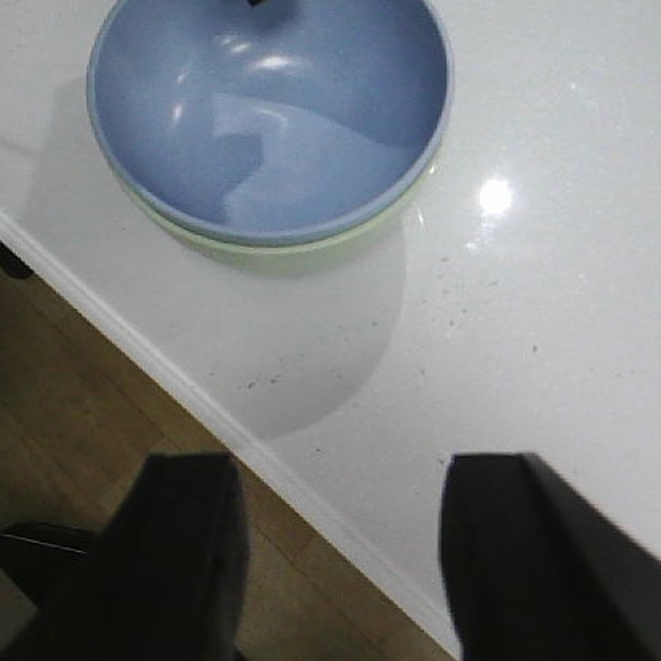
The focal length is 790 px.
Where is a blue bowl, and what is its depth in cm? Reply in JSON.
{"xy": [271, 124], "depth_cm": 34.9}
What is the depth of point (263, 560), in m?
1.049
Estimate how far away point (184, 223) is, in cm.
27.5
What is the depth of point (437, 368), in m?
0.316
